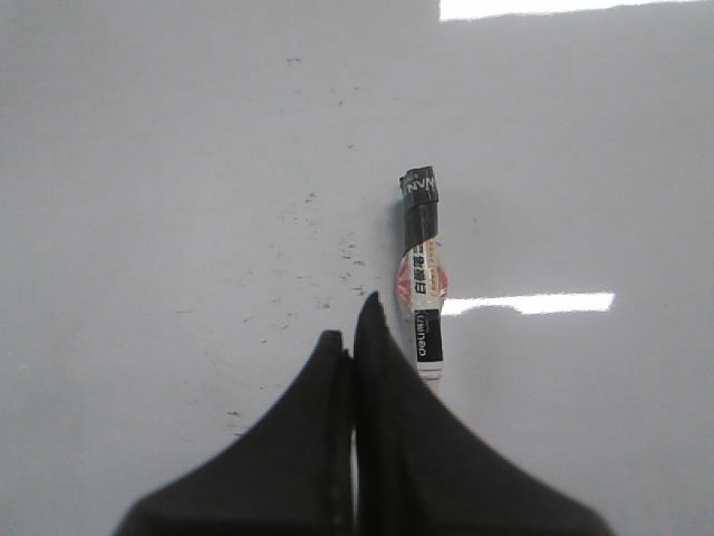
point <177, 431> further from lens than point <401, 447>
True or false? True
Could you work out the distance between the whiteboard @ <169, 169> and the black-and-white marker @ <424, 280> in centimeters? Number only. 17.5
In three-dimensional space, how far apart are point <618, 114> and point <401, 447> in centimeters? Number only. 32.3
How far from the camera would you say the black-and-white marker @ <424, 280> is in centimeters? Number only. 30.1
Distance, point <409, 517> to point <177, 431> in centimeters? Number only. 29.1
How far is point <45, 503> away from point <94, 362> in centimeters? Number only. 8.3
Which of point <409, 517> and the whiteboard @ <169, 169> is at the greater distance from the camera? whiteboard @ <169, 169>
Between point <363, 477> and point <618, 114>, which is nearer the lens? point <363, 477>
